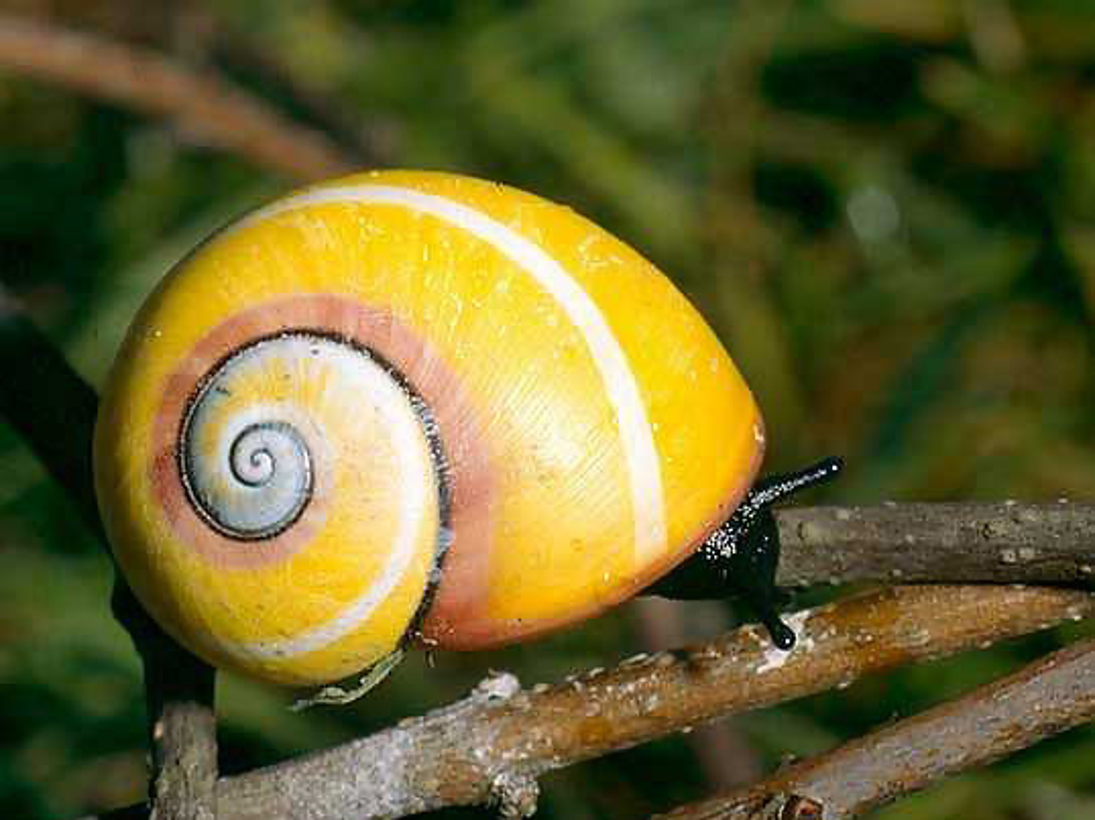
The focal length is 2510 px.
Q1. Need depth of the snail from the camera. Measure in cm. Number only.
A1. 8.4

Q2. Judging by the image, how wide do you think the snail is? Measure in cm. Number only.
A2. 1.6

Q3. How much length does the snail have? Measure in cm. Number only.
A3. 2.5

